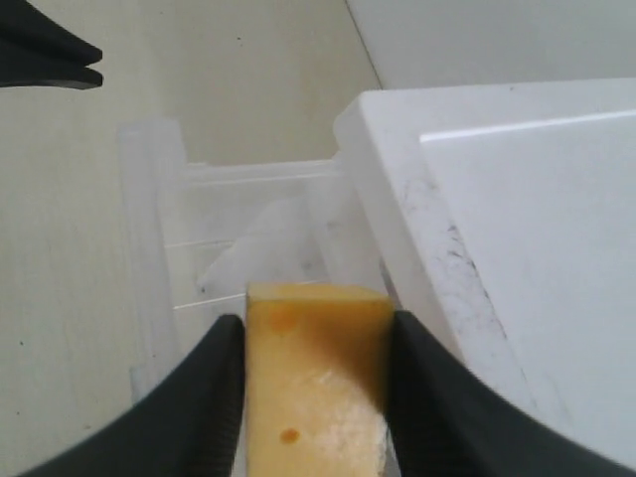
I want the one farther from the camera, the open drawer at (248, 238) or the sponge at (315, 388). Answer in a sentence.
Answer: Of the pair the open drawer at (248, 238) and the sponge at (315, 388), the one farther out is the open drawer.
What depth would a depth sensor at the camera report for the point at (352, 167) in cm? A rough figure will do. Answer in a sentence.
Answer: From where the picture was taken, the point at (352, 167) is about 17 centimeters away.
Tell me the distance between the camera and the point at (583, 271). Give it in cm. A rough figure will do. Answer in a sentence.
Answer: Measured from the camera, the point at (583, 271) is 19 centimeters away.
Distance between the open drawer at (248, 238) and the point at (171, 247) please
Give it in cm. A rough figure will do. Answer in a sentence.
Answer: The point at (171, 247) lies at a distance from the open drawer at (248, 238) of about 6 centimeters.
